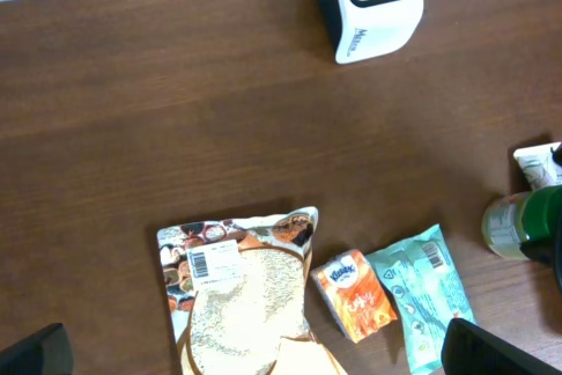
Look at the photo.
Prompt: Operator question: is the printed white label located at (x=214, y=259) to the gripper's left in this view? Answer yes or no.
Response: yes

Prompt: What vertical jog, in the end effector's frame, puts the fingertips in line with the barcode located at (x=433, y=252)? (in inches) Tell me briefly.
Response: It's 4.9 in down in the gripper's frame.

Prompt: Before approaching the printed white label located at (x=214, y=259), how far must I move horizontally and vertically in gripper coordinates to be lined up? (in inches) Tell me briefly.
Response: It's 1.7 in left and 5.1 in down.

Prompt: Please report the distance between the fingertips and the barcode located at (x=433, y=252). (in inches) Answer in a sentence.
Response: From the end effector fingertips to the barcode located at (x=433, y=252) it is 12.3 in.

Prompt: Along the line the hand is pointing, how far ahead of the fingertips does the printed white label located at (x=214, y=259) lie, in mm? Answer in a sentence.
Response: For the fingertips to be even with the printed white label located at (x=214, y=259), the arm must advance 229 mm.

